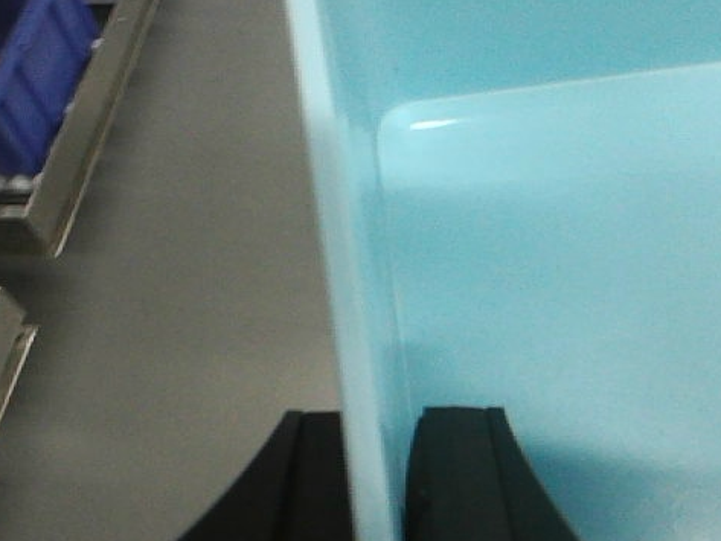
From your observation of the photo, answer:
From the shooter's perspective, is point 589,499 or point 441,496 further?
point 589,499

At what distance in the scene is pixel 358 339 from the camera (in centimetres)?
9.1

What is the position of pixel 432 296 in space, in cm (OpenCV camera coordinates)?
(1.8, 0.7, 19.2)

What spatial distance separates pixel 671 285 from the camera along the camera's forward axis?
0.602ft

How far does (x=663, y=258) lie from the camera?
18.6 centimetres

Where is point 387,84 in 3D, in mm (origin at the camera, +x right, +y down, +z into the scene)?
(7, -51, 203)

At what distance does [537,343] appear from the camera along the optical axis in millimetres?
181

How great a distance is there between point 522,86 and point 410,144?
0.115 feet

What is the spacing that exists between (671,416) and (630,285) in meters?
0.033

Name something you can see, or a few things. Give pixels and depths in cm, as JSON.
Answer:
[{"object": "pale blue bin", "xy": [612, 294], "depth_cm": 18.4}]

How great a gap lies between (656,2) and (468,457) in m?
0.140

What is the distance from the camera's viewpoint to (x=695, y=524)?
0.160 metres

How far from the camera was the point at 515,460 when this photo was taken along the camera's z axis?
0.319 feet

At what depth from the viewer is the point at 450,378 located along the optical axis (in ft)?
0.593

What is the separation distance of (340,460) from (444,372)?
9.0 centimetres

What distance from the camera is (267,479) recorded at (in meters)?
0.091

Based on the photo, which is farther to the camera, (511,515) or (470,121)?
(470,121)

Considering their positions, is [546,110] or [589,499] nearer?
[589,499]
